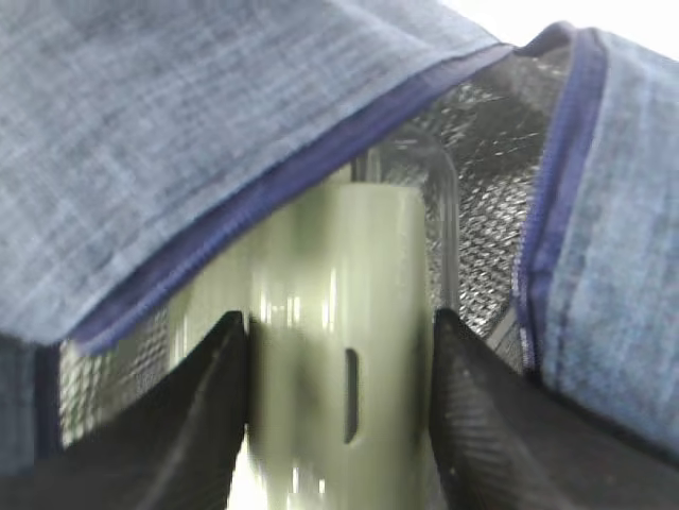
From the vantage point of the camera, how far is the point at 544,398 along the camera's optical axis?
0.081m

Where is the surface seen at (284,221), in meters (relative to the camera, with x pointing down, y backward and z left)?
(-0.003, -0.095, 0.010)

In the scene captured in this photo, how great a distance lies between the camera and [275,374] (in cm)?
9.5

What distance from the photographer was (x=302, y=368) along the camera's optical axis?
92mm

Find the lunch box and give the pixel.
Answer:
[341,266]

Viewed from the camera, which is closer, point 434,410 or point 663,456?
point 663,456

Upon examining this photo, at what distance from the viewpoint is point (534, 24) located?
30.0 cm

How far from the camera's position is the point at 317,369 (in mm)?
90

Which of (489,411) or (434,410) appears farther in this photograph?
(434,410)

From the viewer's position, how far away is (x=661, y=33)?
236 millimetres

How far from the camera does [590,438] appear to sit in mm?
70

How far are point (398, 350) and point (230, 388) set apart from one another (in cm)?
3.2

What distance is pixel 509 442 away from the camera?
0.227 feet

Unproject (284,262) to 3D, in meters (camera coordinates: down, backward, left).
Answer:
(0.005, -0.094, 0.010)

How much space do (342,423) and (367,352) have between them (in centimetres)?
1.3

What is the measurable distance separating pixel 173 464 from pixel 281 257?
0.130 feet
